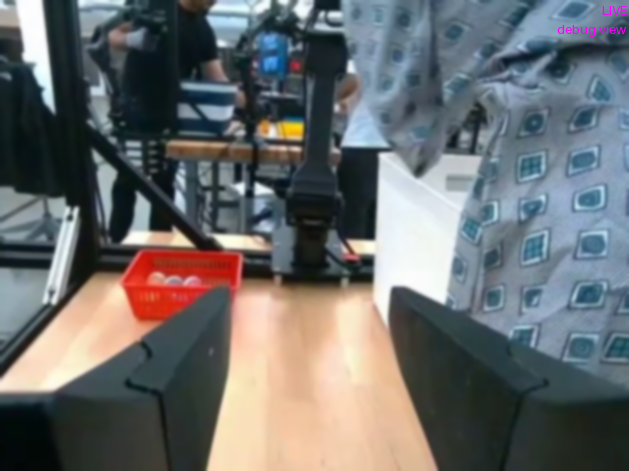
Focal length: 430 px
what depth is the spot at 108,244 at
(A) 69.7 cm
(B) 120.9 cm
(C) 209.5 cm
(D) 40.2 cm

(A) 69.7 cm

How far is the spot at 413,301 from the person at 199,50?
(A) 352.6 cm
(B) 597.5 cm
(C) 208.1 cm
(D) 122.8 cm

(C) 208.1 cm

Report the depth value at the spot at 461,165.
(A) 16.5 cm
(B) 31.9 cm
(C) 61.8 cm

(C) 61.8 cm

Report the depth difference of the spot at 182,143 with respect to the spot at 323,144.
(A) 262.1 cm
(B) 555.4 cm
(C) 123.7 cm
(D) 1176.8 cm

(C) 123.7 cm

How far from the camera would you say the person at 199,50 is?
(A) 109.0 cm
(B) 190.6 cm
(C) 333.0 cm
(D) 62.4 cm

(B) 190.6 cm

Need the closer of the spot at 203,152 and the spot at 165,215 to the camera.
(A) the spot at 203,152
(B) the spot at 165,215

(B) the spot at 165,215

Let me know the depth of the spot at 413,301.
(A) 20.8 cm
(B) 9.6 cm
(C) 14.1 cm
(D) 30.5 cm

(B) 9.6 cm

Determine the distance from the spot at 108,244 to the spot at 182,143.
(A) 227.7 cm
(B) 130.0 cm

(B) 130.0 cm

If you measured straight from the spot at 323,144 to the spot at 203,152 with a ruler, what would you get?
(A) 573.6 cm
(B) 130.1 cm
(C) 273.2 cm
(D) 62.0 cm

(B) 130.1 cm

